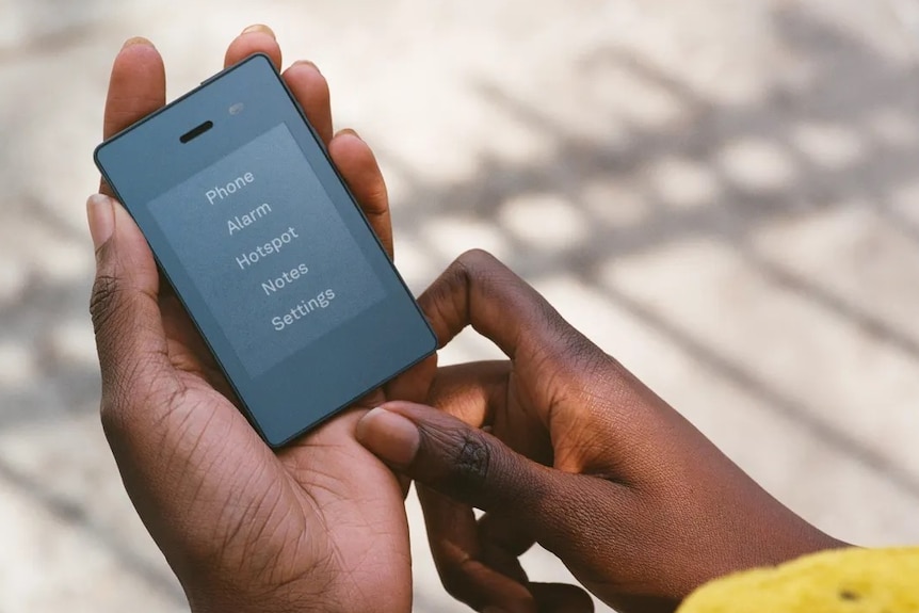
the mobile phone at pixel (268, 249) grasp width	5.4 centimetres
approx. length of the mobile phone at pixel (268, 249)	9.5 centimetres
